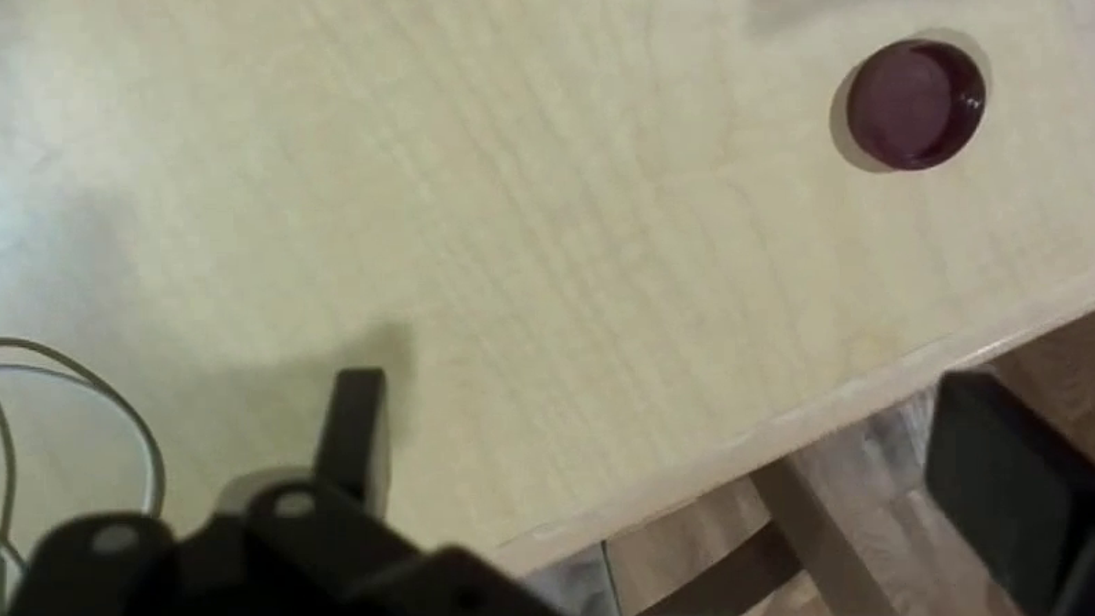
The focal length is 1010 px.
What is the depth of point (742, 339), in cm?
35.2
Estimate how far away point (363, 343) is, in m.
0.345
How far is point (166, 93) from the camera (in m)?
0.310
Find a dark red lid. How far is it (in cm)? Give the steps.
Position in the image: (912, 104)
Opposite edges: (846, 105), (985, 105)
Size in pixels = 985 - 846 = 139 px
True size ≈ 4.4 cm
Distance = focal length × true size / size in pixels = 1010 × 4.4 / 139 = 32.0 cm
